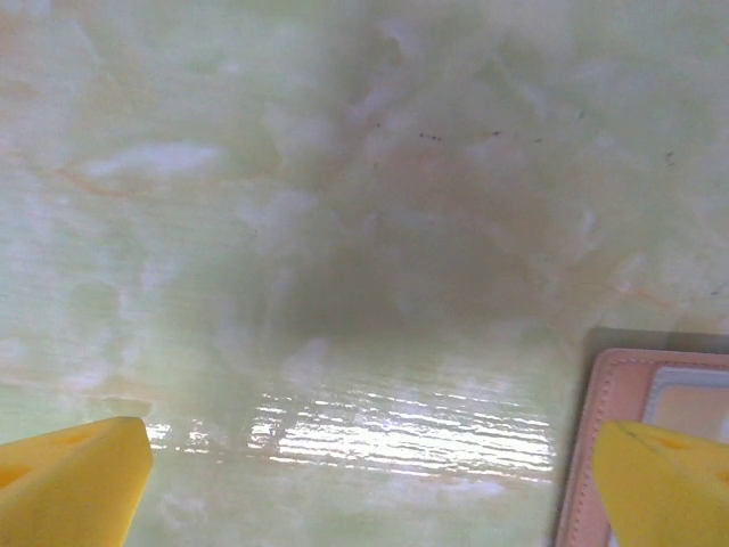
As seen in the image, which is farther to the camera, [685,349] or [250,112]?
[685,349]

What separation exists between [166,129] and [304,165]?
33 mm

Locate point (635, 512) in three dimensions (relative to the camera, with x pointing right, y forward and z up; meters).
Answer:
(0.048, 0.079, -0.043)

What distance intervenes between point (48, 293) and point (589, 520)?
16.6 cm

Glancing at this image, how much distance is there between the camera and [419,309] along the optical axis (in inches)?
4.70

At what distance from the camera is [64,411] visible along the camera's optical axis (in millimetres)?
112

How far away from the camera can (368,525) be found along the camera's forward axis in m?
0.129

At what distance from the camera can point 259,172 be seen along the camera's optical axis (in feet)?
0.355

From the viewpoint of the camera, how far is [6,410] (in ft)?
0.362

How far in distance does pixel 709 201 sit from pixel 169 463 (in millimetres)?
165

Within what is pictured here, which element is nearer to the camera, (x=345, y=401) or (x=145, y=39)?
(x=145, y=39)

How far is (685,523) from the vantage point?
0.067 metres

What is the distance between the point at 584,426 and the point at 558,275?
0.048 meters

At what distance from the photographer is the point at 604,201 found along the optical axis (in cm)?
12.1

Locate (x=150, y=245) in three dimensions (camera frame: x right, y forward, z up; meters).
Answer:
(-0.052, 0.108, 0.007)

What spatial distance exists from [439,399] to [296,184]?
0.230 feet

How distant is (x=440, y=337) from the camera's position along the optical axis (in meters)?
0.122

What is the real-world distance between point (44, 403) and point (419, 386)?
9.6 cm

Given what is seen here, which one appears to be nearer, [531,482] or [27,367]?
[27,367]

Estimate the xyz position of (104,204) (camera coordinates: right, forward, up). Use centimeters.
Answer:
(-6.1, 10.5, 1.6)

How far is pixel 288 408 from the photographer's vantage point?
0.393ft
